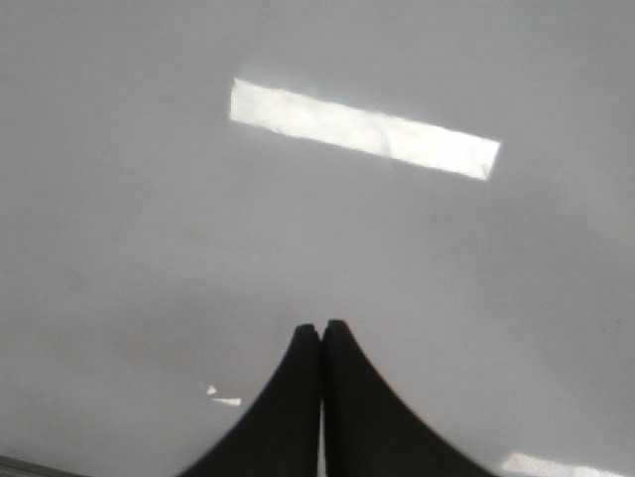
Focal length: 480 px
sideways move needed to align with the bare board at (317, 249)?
left by 0.1 cm
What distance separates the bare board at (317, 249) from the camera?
around 19.0 cm
